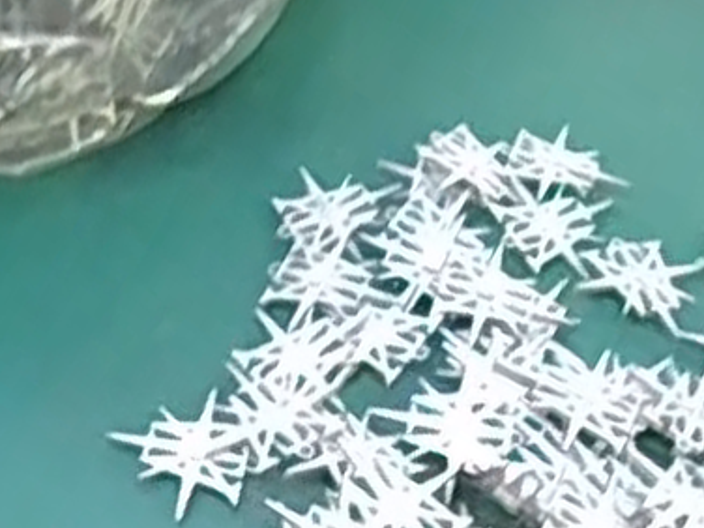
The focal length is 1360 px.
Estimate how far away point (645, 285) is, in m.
0.416
